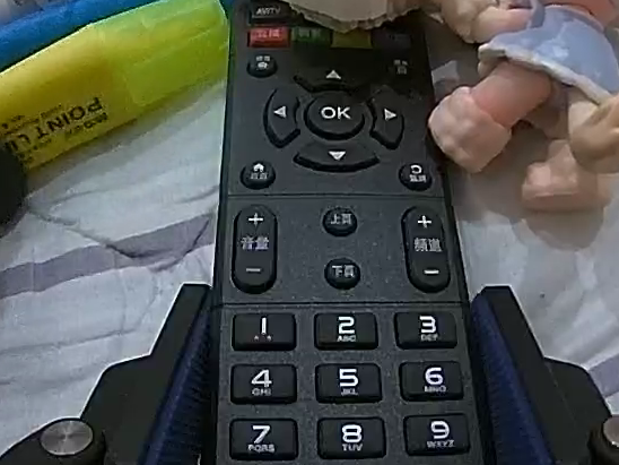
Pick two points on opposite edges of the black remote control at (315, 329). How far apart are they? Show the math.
Physical span ≈ 4.0 cm
Opposite edges: (213, 324), (468, 338)
Span in pixels = √((468 − 213)² + (338 − 324)²) = 255 px
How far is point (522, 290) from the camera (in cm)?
12.2
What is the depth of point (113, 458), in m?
0.075
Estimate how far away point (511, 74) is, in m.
0.123
